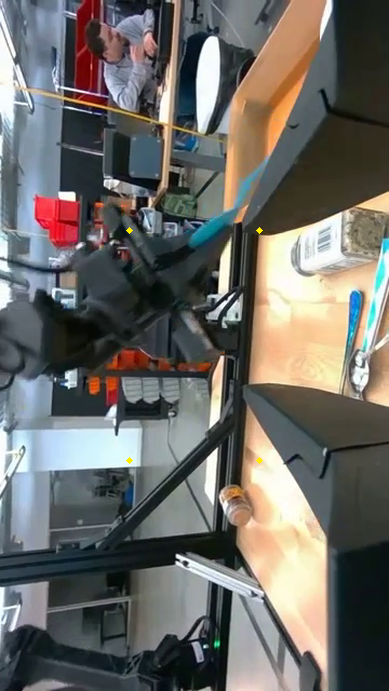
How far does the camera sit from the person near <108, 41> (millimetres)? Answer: 2216 mm
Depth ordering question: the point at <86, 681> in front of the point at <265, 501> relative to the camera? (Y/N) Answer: N
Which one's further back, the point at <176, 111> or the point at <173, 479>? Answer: the point at <176, 111>
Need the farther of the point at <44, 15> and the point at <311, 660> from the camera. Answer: the point at <44, 15>
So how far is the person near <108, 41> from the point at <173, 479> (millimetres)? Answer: 2774 mm
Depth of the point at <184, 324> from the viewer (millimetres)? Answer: 313 mm
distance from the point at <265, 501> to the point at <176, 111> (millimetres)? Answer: 2369 mm
